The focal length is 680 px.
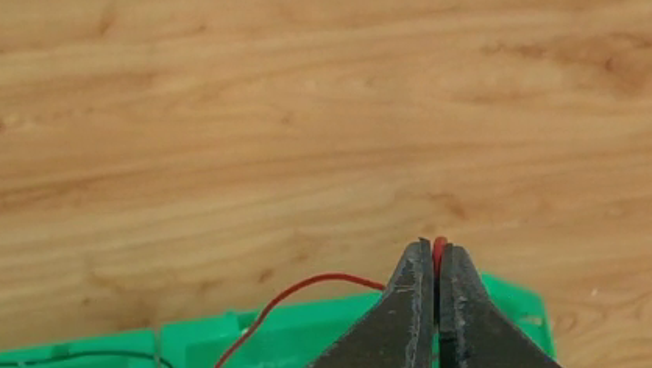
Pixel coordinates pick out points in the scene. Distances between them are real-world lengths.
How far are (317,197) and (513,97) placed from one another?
146mm

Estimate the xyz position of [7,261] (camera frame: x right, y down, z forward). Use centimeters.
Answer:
(-16.5, 4.1, 38.8)

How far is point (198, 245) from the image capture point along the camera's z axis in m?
0.390

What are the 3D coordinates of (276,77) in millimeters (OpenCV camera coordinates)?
(-29, -68, 438)

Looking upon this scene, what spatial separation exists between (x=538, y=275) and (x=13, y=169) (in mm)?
304

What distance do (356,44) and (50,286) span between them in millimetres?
229

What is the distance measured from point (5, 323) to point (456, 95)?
0.925 feet

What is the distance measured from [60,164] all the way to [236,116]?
0.101 metres

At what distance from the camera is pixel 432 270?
124 mm

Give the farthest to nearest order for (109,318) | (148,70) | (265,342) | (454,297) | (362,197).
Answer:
(148,70), (362,197), (109,318), (265,342), (454,297)

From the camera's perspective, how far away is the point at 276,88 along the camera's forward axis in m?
0.435

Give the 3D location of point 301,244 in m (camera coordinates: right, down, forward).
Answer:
(-0.012, 0.034, 0.389)

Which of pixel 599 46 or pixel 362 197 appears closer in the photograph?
pixel 362 197

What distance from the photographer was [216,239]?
0.391 m

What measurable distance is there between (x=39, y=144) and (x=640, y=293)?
0.359 m

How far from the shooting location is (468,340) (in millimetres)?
90

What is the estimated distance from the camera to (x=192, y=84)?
17.18 inches

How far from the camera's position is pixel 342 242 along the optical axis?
0.389m

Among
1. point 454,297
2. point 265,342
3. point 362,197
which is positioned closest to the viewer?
point 454,297

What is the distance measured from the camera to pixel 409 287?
11.3cm

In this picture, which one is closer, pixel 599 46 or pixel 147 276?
pixel 147 276

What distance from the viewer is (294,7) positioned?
46.3 cm

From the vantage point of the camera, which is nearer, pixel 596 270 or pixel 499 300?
pixel 499 300
